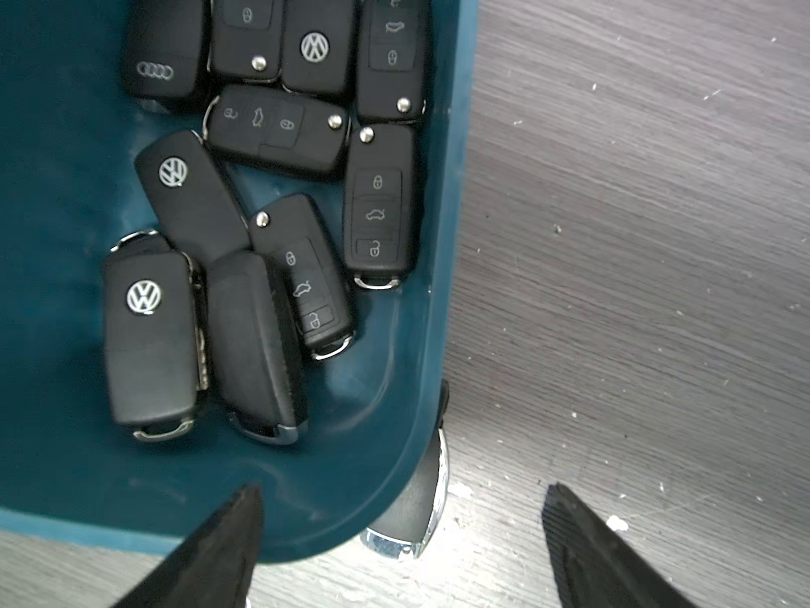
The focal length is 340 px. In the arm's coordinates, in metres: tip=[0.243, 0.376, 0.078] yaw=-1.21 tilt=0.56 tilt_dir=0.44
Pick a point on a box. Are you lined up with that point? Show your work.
Box: at (21, 262)
Where the gripper would land: (424, 438)
Offset right in the image ≈ -0.141 m
Offset up in the image ≈ 0.065 m
Image right, in the arm's axes = (cos(yaw), sin(yaw)) = (cos(-1.21), sin(-1.21)) = (0.353, -0.936)
Image up, in the arm's axes = (-sin(yaw), cos(yaw)) = (0.936, 0.353)
Move = offset right × image right + offset up × image up = -0.141 × (0.353, -0.936) + 0.065 × (0.936, 0.353) = (0.011, 0.155) m
New position = tip + move = (0.243, 0.376) + (0.011, 0.155) = (0.254, 0.531) m
Length of the move = √(0.011² + 0.155²) = 0.155 m
Lined up (within 0.02 m)? 0.155 ≥ 0.02, so no
